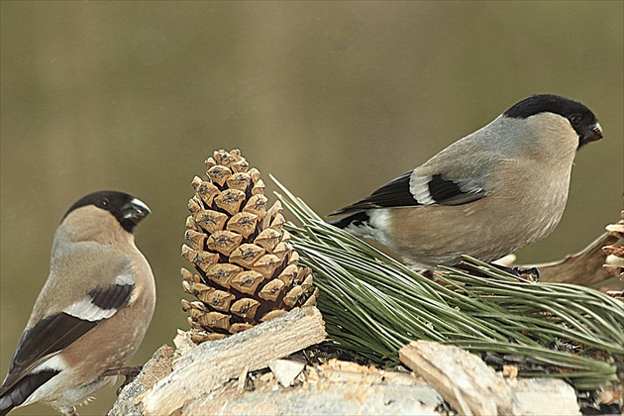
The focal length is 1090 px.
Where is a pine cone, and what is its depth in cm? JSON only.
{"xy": [238, 253], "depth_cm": 44.9}
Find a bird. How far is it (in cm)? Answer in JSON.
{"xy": [481, 187], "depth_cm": 55.9}
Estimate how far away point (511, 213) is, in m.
0.553
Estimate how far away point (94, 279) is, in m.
0.532
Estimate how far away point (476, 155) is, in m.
0.574
